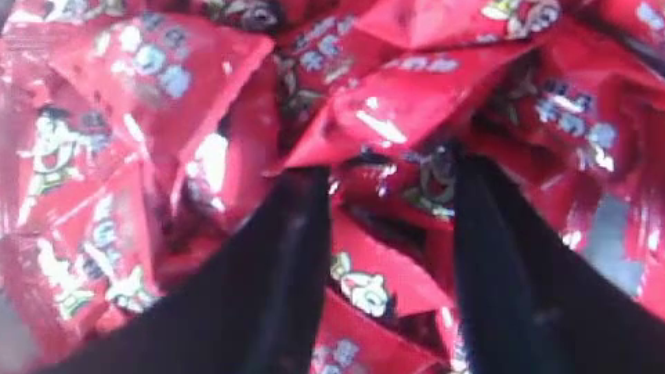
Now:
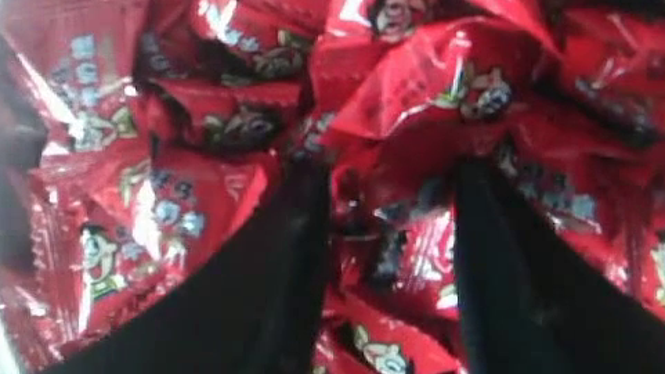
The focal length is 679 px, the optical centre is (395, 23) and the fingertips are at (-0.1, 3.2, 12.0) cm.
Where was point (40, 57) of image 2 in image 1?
out of view
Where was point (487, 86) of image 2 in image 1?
[538, 1]
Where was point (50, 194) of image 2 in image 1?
[6, 69]
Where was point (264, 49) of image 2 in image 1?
out of view
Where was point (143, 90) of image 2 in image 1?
out of view
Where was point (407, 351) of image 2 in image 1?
[391, 283]
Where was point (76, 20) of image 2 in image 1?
out of view
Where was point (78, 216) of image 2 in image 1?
[37, 97]
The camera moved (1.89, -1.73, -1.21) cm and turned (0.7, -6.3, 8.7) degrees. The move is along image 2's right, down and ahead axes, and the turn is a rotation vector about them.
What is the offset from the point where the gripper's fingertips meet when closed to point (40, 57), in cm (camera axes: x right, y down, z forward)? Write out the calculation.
Same point in image 1: out of view, so can't triangulate
Depth ≈ 14.0 cm
Right of the camera = (x − centre x) × depth / focal length = (40 − 395) × 14.0 / 679 = -7.3 cm
Down from the camera = (y − centre y) × depth / focal length = (57 − 23) × 14.0 / 679 = 0.7 cm
Offset = (right, down, depth) − fingertips = (-7.3, 0.7, 14.0) − (-0.1, 3.2, 12.0) = (-7.2, -2.5, 2.0) cm
Between the fingers? no
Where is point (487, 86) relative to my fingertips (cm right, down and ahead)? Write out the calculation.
Same point in image 1: (538, 1)
Lens distortion: small
Corrected for the turn = (538, 1) rotated by (-0.7, 6.3, -8.7) degrees = (613, -19)
Shift in x = 613 − 487 = 126 px
Pixels from centre = 613 − 395 = 218 px
Depth = (focal length × move right − pixels from centre × move ahead) / shift = (679 × 1.89 − 218 × (-1.21)) / 126 = (1283.31 − (-263.78)) / 126 = 1547.09 / 126 = 12.3 cm
Right of the camera = (x − centre x) × depth / focal length = (487 − 395) × 12.3 / 679 = 1.7 cm
Down from the camera = (y − centre y) × depth / focal length = (86 − 23) × 12.3 / 679 = 1.1 cm
Offset = (right, down, depth) − fingertips = (1.7, 1.1, 12.3) − (-0.1, 3.2, 12.0) = (1.8, -2.1, 0.3) cm
Between the fingers? no
